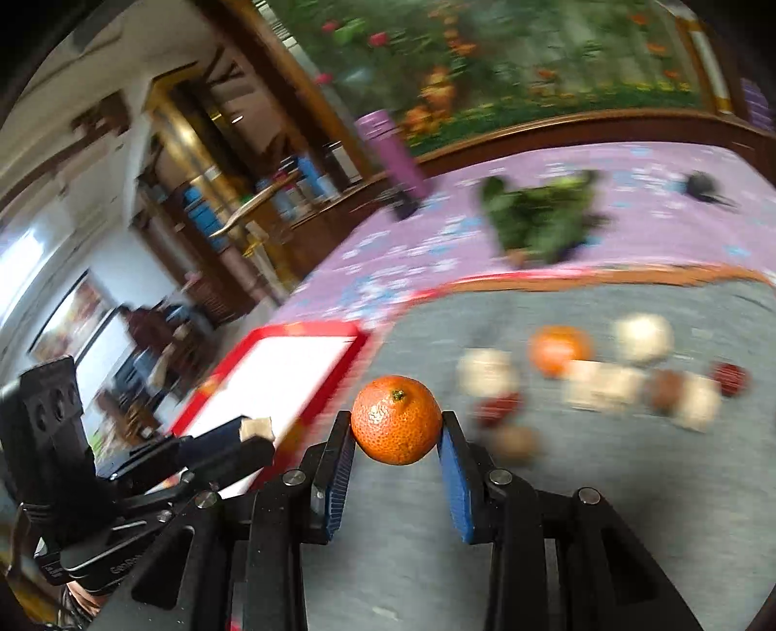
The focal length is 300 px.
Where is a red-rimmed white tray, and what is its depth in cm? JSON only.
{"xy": [284, 373], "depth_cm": 35.1}
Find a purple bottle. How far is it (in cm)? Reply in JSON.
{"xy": [376, 128], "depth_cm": 48.8}
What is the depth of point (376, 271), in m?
0.437
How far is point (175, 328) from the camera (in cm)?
258.4
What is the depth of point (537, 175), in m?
0.417
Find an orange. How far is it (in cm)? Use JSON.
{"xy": [397, 415], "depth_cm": 9.9}
